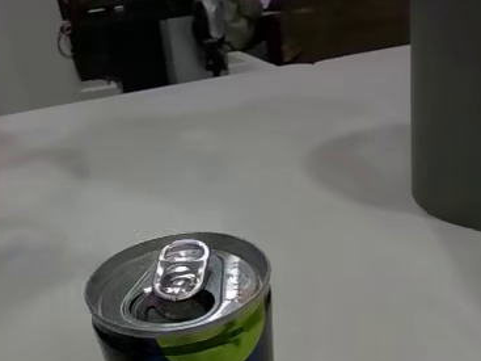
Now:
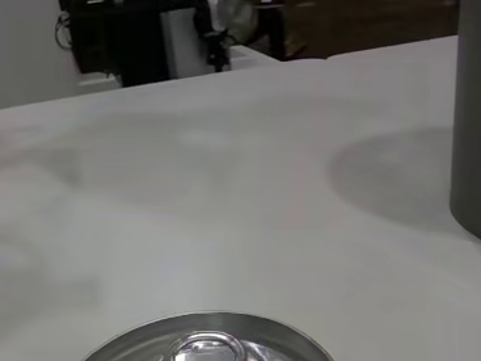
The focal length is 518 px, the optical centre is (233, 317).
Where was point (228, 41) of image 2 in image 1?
[226, 47]
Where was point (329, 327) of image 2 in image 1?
[299, 285]
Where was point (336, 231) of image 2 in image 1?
[311, 212]
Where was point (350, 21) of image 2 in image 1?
[347, 25]
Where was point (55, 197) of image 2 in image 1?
[68, 189]
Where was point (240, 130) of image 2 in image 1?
[232, 129]
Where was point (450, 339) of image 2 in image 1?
[397, 292]
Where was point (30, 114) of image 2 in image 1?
[41, 118]
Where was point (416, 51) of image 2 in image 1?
[398, 55]
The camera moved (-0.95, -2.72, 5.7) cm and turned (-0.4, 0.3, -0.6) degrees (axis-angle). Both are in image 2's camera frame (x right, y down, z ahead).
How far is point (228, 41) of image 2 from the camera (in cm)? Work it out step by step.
Match in image 1: (226, 47)
Lens distortion: small
Without the rotation = (226, 47) rotated by (0.4, -0.3, 0.6) degrees = (226, 42)
Shift in x = 226 - 228 = -2 px, too small to triangulate
Depth by eye ≈ 223.3 cm
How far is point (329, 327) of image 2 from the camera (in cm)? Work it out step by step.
Match in image 1: (299, 285)
Lens distortion: small
Without the rotation = (299, 285) rotated by (0.4, -0.3, 0.6) degrees = (297, 282)
Shift in y = 282 - 327 = -45 px
Pixels from centre = 282 - 317 = -35 px
Depth = (focal length × move down - pixels from centre × move ahead) / shift = (518 × (-2.72) - (-35) × 5.7) / (-45) = (-1408.96 - (-199.5)) / (-45) = -1209.46 / (-45) = 26.9 cm
